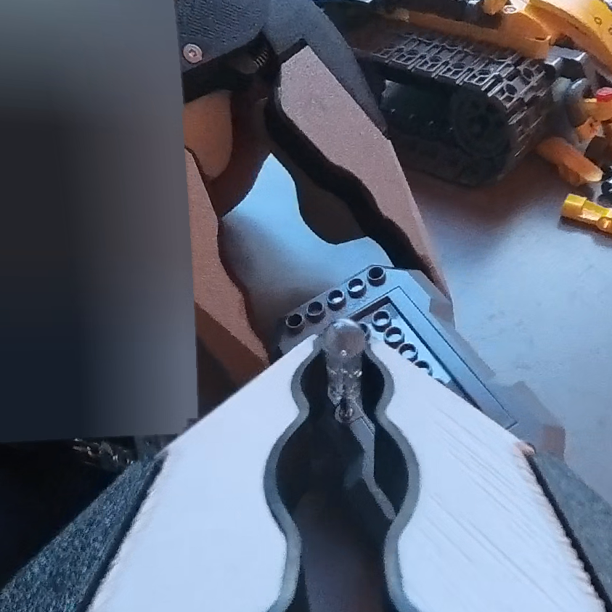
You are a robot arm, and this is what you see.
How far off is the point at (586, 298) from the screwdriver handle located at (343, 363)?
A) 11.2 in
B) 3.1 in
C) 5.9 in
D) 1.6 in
C
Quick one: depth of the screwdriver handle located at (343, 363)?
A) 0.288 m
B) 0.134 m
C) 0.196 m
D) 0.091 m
B
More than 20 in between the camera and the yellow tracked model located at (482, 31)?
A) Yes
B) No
B
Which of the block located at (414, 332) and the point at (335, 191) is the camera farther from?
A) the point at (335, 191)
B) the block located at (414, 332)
A
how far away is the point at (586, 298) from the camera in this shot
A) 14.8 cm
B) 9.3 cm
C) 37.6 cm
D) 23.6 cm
D
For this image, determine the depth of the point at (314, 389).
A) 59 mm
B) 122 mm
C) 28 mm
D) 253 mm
B
